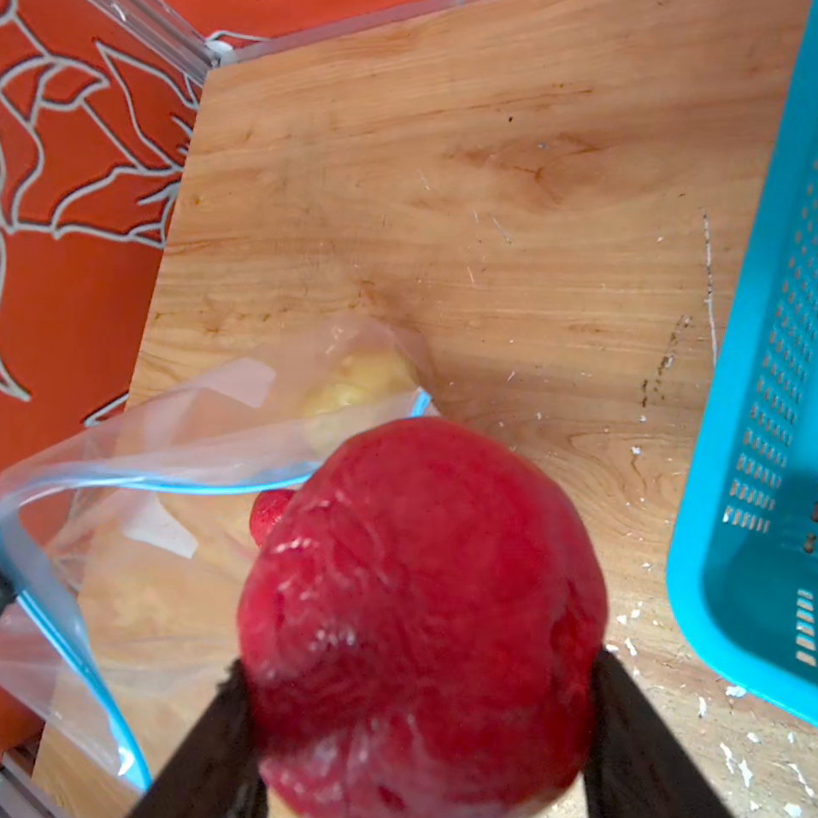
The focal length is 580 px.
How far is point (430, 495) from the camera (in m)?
0.082
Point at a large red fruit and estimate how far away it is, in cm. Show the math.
Pixel: (422, 614)
Endpoints: (245, 667), (606, 603)
Size in the image = √((606 - 245)² + (667 - 603)²) = 367 px
Actual size ≈ 5.1 cm
Distance = focal length × actual size / size in the image = 580 × 5.1 / 367 = 8.1 cm
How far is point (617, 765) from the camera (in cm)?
7.5
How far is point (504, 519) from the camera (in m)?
0.080
